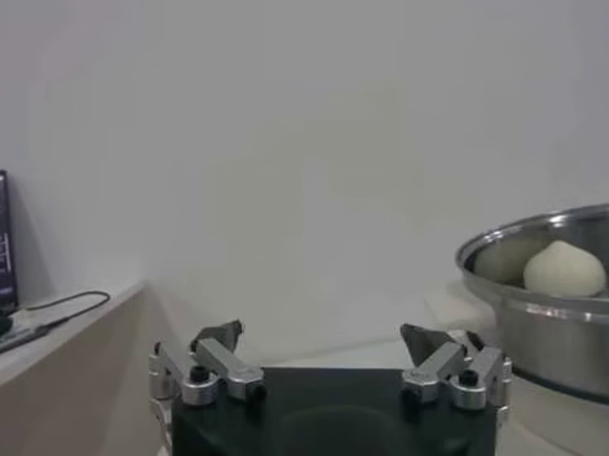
what is the distance from camera to the point at (135, 51) minus the distance to the point at (540, 284)
Answer in a sentence.
The point at (135, 51) sits deeper in the scene than the point at (540, 284), by 28.0 cm.

what is the distance from camera to the point at (259, 351) minus the distance to the point at (475, 31)
Answer in a sentence.
The point at (259, 351) sits deeper in the scene than the point at (475, 31), by 10.0 cm.

What's the distance from my viewpoint to the point at (355, 302)? Answer in a sentence.
From the viewpoint of this photo, the point at (355, 302) is 73.2 cm away.

What is the depth value of the point at (299, 356)? Answer in a sentence.
The picture puts the point at (299, 356) at a depth of 74.6 cm.

Is the point at (137, 377) out past 100 cm from the camera? True or false?
False.

